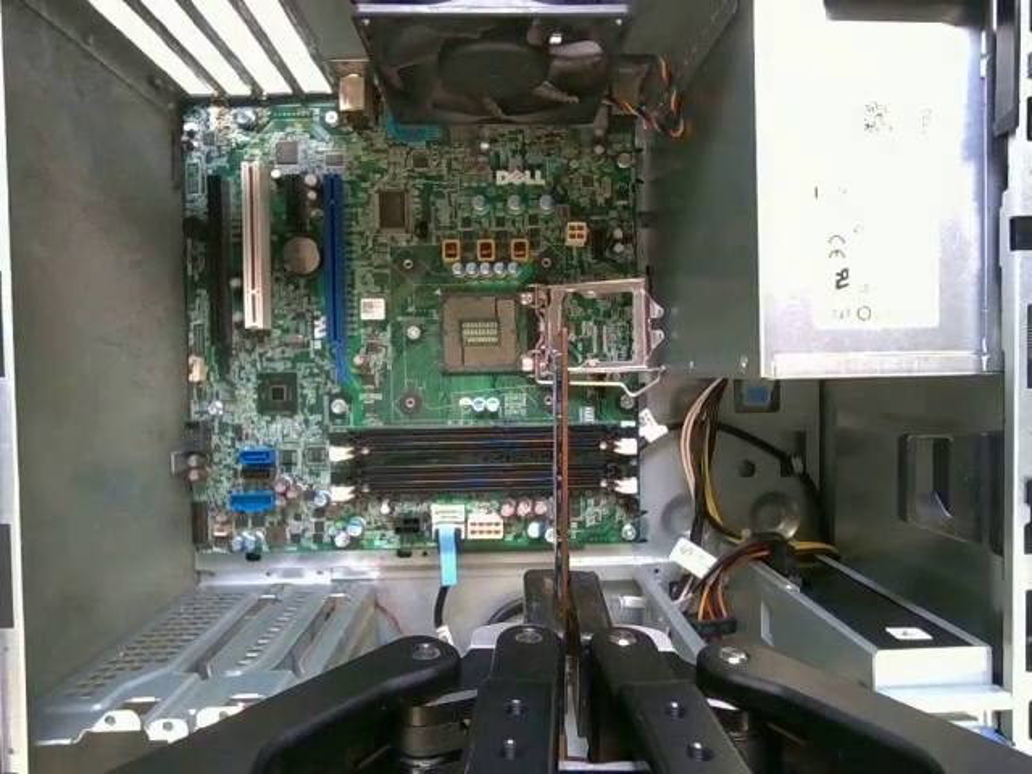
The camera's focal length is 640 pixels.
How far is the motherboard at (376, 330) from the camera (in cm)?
34.3
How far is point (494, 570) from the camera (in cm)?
36.8
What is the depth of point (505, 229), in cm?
34.7
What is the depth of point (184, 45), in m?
0.29
